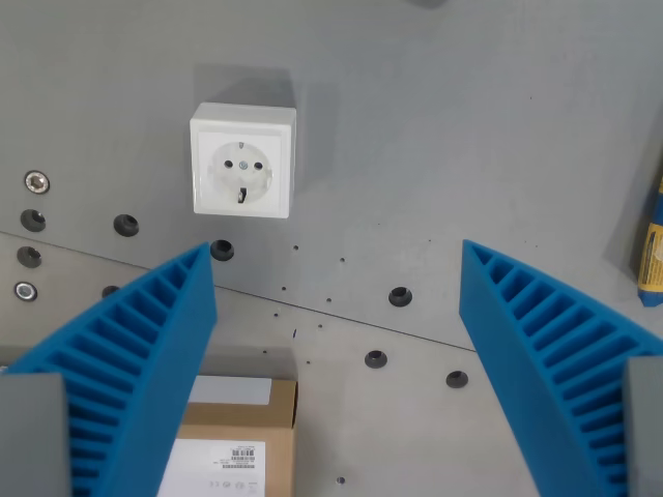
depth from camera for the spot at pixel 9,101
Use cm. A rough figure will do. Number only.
42
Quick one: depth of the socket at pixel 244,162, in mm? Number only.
401
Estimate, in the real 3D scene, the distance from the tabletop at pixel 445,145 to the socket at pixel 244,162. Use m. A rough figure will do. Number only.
0.14
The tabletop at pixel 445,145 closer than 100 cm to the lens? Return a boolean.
True
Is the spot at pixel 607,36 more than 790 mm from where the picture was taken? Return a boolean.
False
